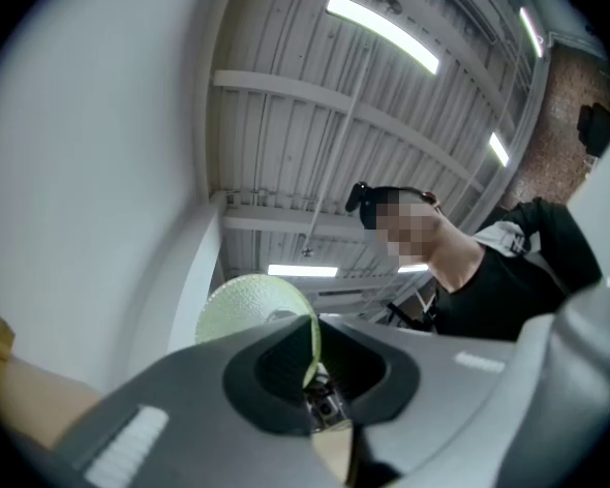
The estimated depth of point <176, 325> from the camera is 2.4 feet.
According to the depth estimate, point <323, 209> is 7.5 feet from the camera.
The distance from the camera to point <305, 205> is 7.2 feet.
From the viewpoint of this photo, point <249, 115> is 4.2 feet away.
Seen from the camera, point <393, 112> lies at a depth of 4.6 feet.
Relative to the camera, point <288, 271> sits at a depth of 7.7 feet.
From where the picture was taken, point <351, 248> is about 9.9 feet away.
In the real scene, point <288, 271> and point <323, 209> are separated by 3.5 feet, point to point.
